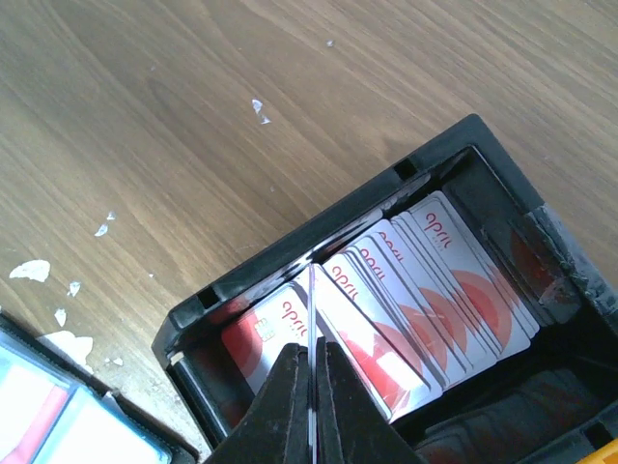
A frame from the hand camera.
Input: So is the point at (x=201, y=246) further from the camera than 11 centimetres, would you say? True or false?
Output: True
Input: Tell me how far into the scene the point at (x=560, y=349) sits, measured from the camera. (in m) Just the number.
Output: 0.177
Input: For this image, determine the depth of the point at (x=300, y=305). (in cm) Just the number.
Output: 19.6
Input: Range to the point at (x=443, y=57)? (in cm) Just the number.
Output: 22.5
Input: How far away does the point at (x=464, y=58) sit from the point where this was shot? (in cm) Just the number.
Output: 22.4
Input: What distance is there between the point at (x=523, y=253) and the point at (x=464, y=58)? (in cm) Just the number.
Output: 13.1
